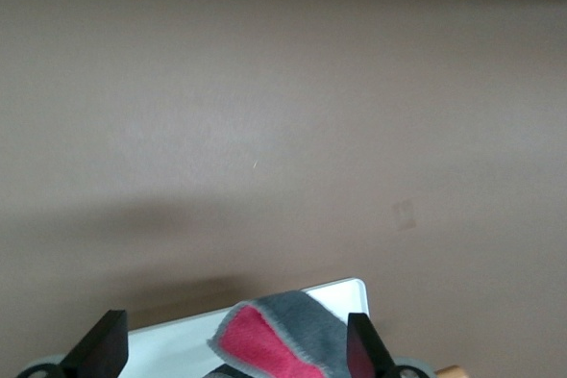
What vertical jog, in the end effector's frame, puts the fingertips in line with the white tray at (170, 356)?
down by 0.103 m
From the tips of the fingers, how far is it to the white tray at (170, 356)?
0.190 m
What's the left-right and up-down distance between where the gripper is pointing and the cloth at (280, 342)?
right by 0.020 m, down by 0.035 m
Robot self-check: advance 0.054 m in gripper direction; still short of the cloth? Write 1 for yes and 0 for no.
0
